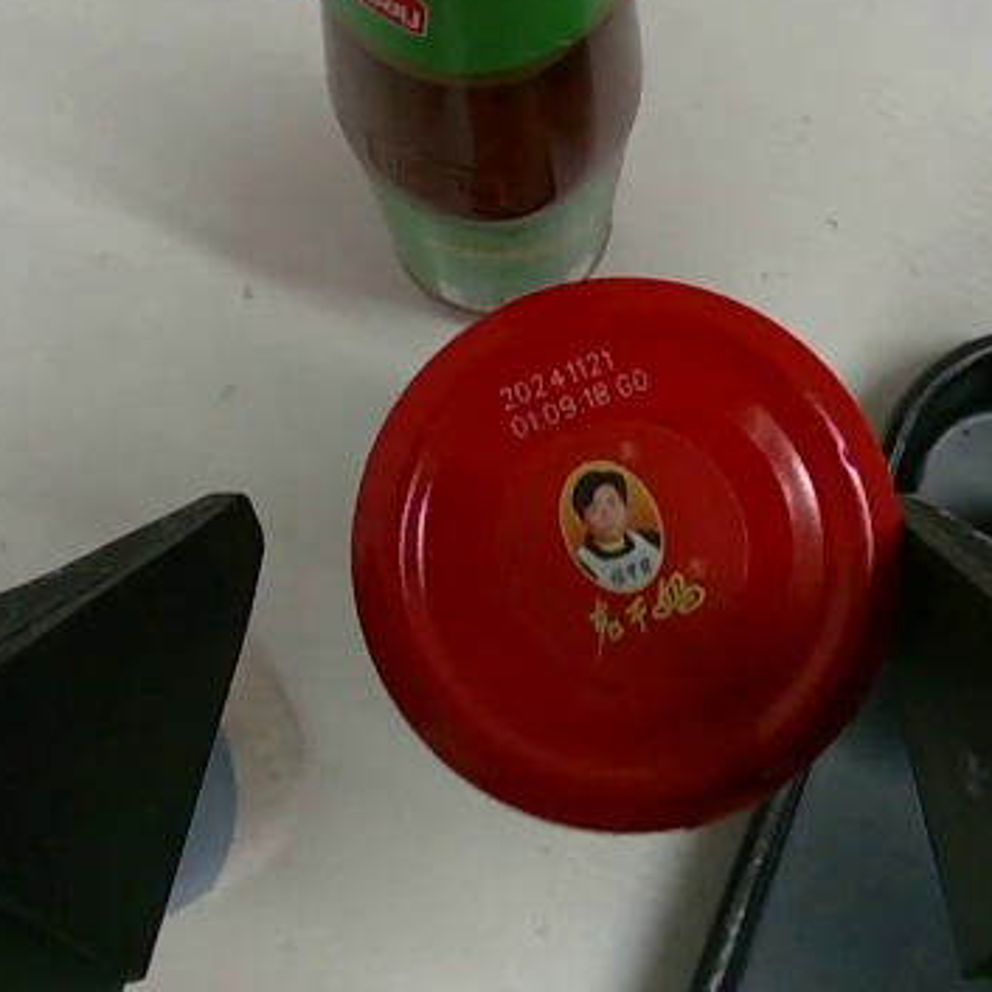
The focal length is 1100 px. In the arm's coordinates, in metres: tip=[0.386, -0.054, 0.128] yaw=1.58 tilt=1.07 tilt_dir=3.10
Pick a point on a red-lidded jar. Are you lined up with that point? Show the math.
Red-lidded jar: at (628, 526)
Going straight down, the gripper lands at: (557, 522)
Gap right in the picture ≈ 0.007 m
Gap up in the picture ≈ -0.002 m
Picture right, in the arm's axes = (cos(yaw), sin(yaw)) = (cos(1.58), sin(1.58)) = (-0.009, 1.000)
Picture up, in the arm's axes = (-sin(yaw), cos(yaw)) = (-1.000, -0.009)
Move = gap right · picture right + gap up · picture up = 0.007 · (-0.009, 1.000) + (-0.002) · (-1.000, -0.009) = (0.002, 0.007) m
New position = tip + move = (0.386, -0.054) + (0.002, 0.007) = (0.388, -0.047) m
Distance to move = √(0.002² + 0.007²) = 0.007 m
Lined up (within 0.02 m)? 0.007 < 0.02, so yes
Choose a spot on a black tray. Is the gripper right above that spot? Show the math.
Black tray: at (827, 962)
Going straight down, the gripper lands at: (557, 522)
Gap right in the picture ≈ 0.070 m
Gap up in the picture ≈ -0.094 m
Picture right, in the arm's axes = (cos(yaw), sin(yaw)) = (cos(1.58), sin(1.58)) = (-0.009, 1.000)
Picture up, in the arm's axes = (-sin(yaw), cos(yaw)) = (-1.000, -0.009)
Move = gap right · picture right + gap up · picture up = 0.070 · (-0.009, 1.000) + (-0.094) · (-1.000, -0.009) = (0.093, 0.071) m
New position = tip + move = (0.386, -0.054) + (0.093, 0.071) = (0.479, 0.017) m
Distance to move = √(0.093² + 0.071²) = 0.117 m
Lined up (within 0.02 m)? 0.117 ≥ 0.02, so no
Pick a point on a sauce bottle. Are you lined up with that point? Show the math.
Sauce bottle: at (484, 63)
Going straight down, the gripper lands at: (557, 522)
Gap right in the picture ≈ -0.010 m
Gap up in the picture ≈ 0.057 m
Picture right, in the arm's axes = (cos(yaw), sin(yaw)) = (cos(1.58), sin(1.58)) = (-0.009, 1.000)
Picture up, in the arm's axes = (-sin(yaw), cos(yaw)) = (-1.000, -0.009)
Move = gap right · picture right + gap up · picture up = -0.010 · (-0.009, 1.000) + 0.057 · (-1.000, -0.009) = (-0.057, -0.011) m
New position = tip + move = (0.386, -0.054) + (-0.057, -0.011) = (0.329, -0.065) m
Distance to move = √((-0.057)² + (-0.011)²) = 0.058 m
Lined up (within 0.02 m)? 0.058 ≥ 0.02, so no
